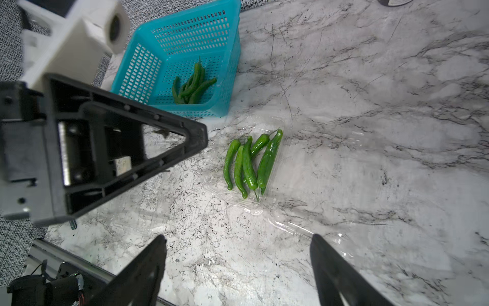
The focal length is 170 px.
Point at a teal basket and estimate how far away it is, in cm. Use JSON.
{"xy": [197, 33], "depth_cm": 45.6}
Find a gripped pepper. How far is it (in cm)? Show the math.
Position in the image: (238, 164)
Edges: (238, 150), (241, 192)
Apparent span = sqrt((241 - 238)**2 + (192 - 150)**2) = 42 px
True span ~ 8.2 cm
Depth = focal length * true span / apparent span = 170 * 8.2 / 42 = 33.2 cm
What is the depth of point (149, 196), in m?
0.442
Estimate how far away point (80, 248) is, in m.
0.483
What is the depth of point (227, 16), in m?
0.398
